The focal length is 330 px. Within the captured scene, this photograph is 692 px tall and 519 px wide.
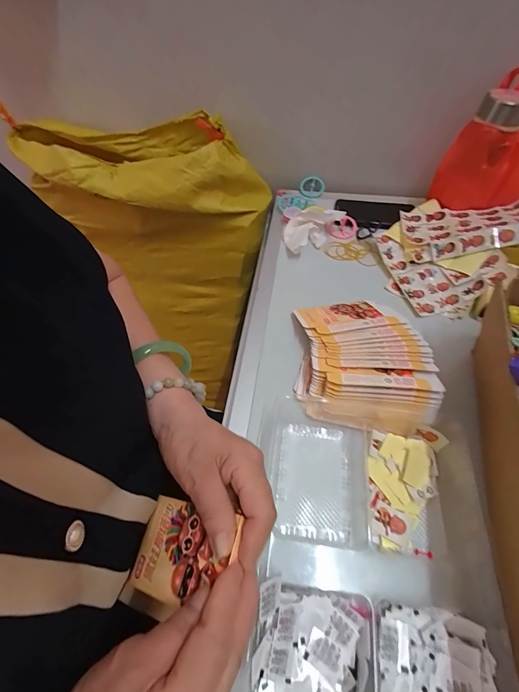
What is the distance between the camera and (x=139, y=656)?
18.3 cm

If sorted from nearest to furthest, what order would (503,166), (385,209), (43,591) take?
(43,591) < (503,166) < (385,209)

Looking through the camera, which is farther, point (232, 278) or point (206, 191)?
point (232, 278)

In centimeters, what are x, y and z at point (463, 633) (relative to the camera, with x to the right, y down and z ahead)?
(17.3, 24.3, 27.9)

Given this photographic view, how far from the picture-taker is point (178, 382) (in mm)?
297

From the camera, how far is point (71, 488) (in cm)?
20.3

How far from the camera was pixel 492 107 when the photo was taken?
1.567 ft

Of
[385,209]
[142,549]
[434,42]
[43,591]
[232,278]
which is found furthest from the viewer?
[232,278]

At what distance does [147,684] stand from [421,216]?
0.678 meters

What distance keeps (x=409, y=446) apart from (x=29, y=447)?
1.197 ft

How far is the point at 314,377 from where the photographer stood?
0.405 metres

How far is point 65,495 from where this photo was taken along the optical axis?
0.201 m

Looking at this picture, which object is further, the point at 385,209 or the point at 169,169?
the point at 385,209

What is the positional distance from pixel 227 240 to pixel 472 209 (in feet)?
1.507

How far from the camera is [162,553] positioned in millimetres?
256

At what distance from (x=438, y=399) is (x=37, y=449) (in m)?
0.381

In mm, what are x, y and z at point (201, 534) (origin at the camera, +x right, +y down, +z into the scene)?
(-44, 144, 251)

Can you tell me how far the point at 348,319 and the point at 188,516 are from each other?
325 mm

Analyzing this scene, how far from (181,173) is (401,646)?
26.32 inches

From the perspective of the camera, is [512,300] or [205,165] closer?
[512,300]

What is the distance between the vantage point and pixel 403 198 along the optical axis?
68.1cm

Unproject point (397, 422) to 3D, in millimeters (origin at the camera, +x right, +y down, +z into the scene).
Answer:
(164, 91, 391)

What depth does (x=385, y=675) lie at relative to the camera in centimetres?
26.4
